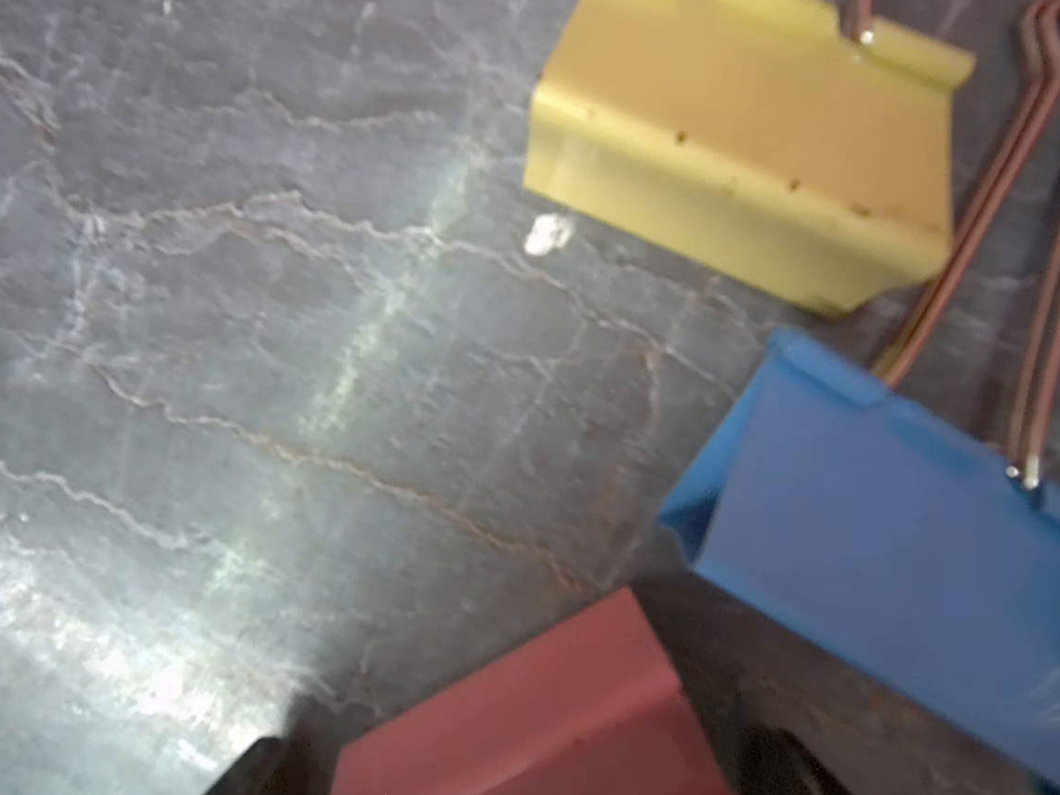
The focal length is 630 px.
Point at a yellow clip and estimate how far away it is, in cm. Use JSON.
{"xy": [746, 136], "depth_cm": 7.6}
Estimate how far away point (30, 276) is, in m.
0.10
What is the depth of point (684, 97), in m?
0.08
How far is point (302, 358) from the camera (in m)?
0.10
